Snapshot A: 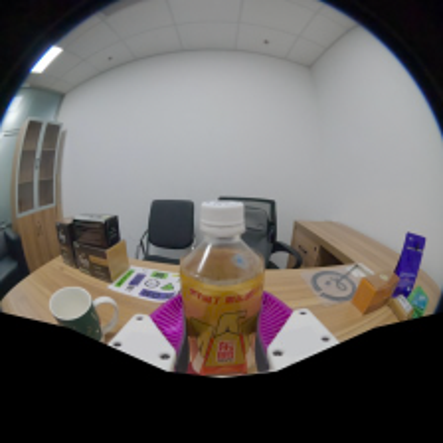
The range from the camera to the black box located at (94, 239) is 1.1 feet.
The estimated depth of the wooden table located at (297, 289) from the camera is 1.3 feet.
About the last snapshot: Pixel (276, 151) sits 4.6 feet from the camera.
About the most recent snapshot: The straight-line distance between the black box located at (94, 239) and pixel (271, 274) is 1.7 feet.
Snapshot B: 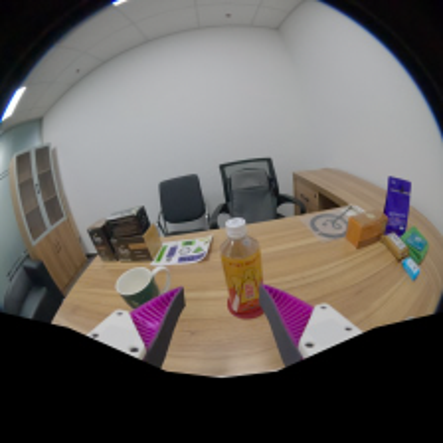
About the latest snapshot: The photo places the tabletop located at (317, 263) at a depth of 1.3 feet.
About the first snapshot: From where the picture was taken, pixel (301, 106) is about 4.3 feet away.
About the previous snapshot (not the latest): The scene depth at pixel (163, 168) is 4.7 feet.
